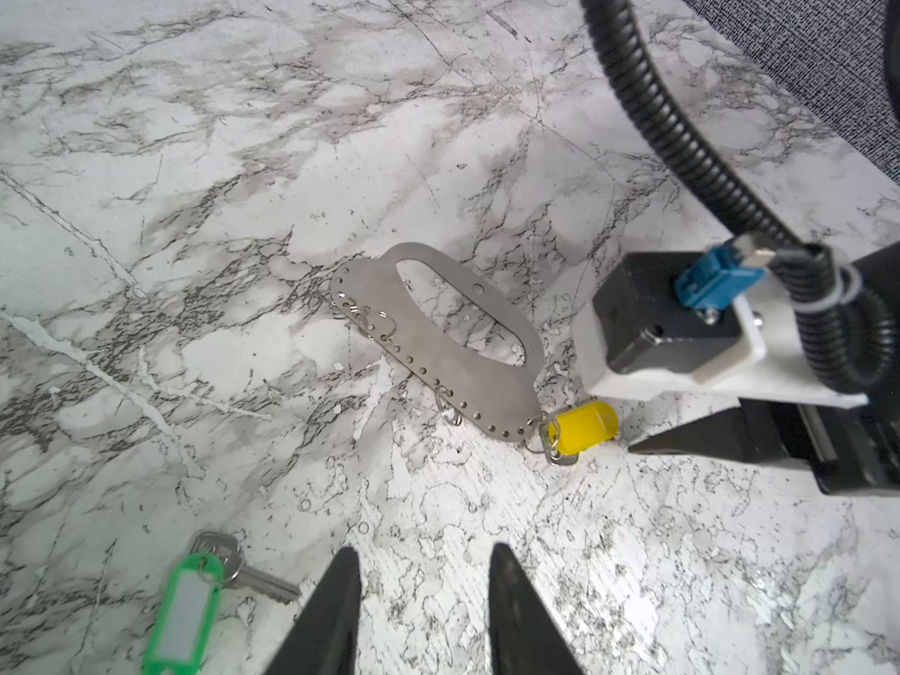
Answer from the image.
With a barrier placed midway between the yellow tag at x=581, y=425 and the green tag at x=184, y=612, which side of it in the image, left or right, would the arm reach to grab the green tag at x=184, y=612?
left
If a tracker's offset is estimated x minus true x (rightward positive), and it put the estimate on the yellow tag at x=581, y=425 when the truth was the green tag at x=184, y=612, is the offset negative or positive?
positive
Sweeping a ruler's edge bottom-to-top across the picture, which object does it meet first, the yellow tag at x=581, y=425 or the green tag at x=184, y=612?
the green tag
